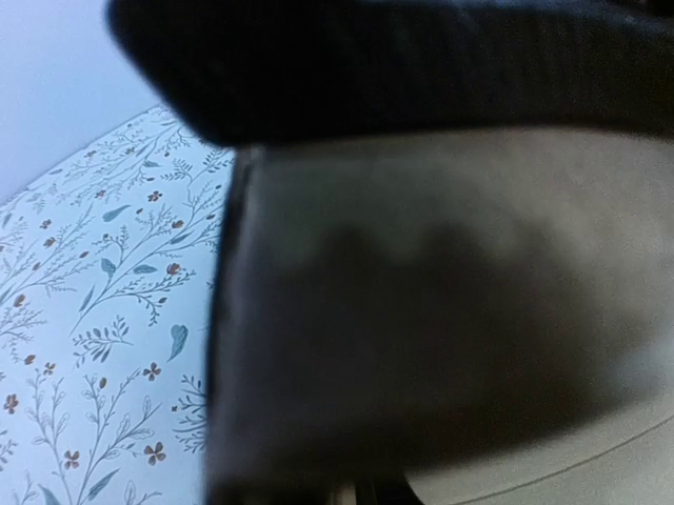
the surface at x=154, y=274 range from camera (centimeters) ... 25.9
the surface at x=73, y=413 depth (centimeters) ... 17.6
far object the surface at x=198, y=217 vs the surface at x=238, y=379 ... surface at x=198, y=217
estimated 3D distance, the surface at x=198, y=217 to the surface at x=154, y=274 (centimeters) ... 6.9
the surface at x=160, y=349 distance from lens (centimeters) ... 21.3
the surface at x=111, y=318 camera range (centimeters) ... 22.9
